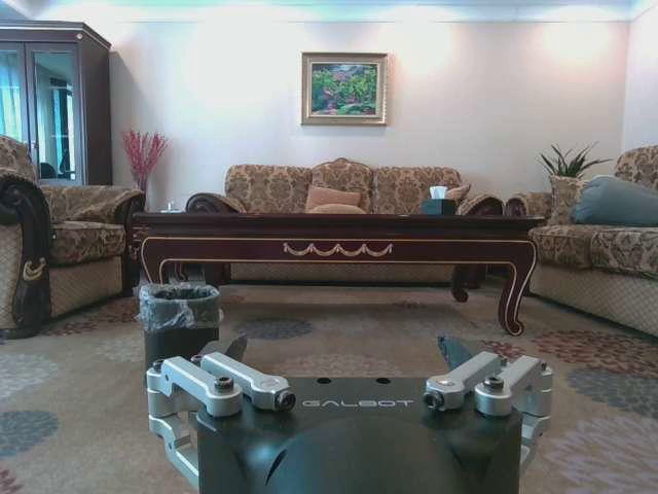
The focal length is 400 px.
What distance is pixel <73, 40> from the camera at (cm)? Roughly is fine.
334
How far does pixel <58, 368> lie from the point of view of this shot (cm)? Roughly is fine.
130
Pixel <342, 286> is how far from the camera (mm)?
2917
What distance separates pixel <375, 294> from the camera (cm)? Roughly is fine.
265
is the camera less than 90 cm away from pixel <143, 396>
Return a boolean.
False
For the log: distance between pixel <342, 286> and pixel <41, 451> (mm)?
2204
